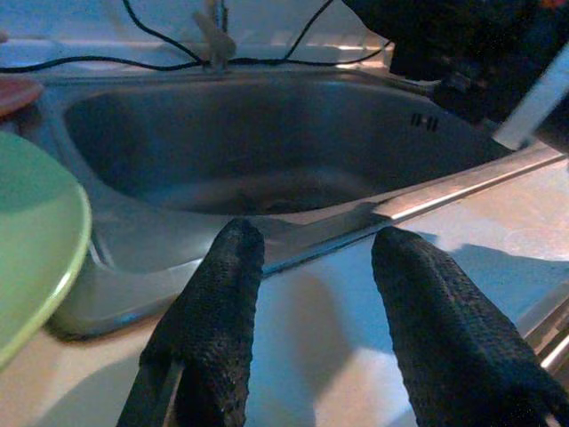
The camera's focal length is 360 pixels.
Question: Is the camera more than 2 in away from pixel <164, 334>?
[A] Yes
[B] No
Answer: [A]

Question: Tell me the depth offset from pixel <381, 236> to pixel <517, 205>.
[A] 9.0 in
[B] 5.6 in
Answer: [B]

Question: the depth at pixel <316, 365>?
[A] 4.7 in
[B] 10.3 in
Answer: [A]

Question: Is pixel <90, 85> nearer to the camera than pixel <320, 211>, or the other way round?
[A] pixel <320, 211>
[B] pixel <90, 85>
Answer: [A]

Question: depth from camera for pixel <465, 215>
[A] 8.5 in
[B] 1.9 in
[C] 4.1 in
Answer: [A]

Question: In the actual world, pixel <90, 85> is how far from pixel <316, 365>?
[A] 9.1 in
[B] 16.7 in
Answer: [B]

